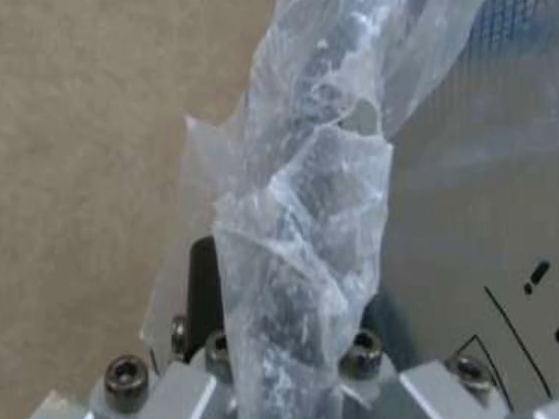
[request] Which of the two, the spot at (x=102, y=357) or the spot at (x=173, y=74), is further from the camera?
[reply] spot at (x=173, y=74)
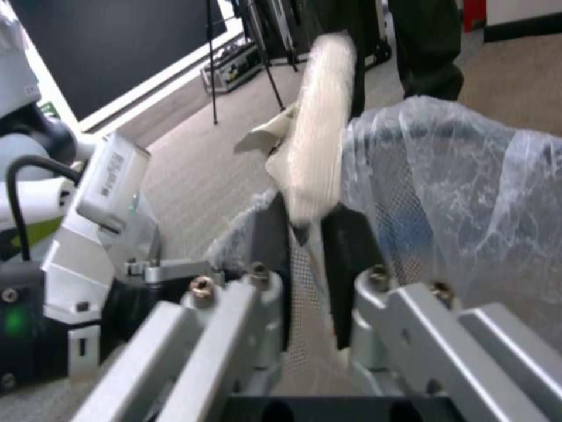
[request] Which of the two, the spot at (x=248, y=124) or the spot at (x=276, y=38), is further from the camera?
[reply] spot at (x=276, y=38)
